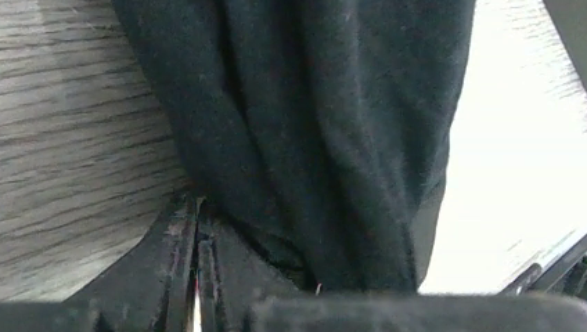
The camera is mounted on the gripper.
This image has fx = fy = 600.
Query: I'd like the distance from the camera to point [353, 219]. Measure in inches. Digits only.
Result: 5.1
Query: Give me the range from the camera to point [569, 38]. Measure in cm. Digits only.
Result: 32.4
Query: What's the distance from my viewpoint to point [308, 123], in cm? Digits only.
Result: 13.0
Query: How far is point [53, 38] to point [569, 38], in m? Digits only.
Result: 0.287
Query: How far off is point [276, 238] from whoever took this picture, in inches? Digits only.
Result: 5.2
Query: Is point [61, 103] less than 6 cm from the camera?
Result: No
